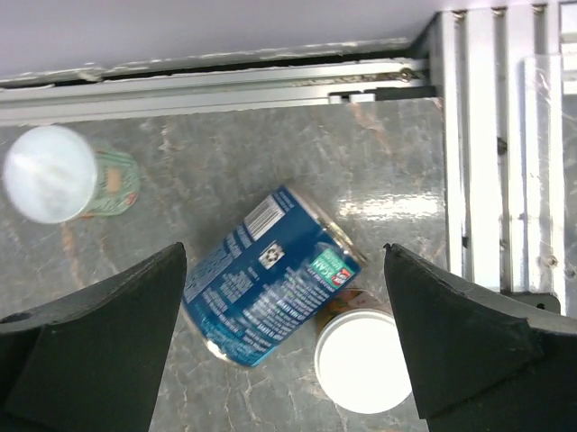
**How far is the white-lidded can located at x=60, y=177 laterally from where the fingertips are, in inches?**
It's 6.1 inches to the left.

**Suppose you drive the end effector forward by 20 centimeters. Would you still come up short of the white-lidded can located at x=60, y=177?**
no

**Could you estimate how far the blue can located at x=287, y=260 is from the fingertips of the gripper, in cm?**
Roughly 6.7 centimeters.

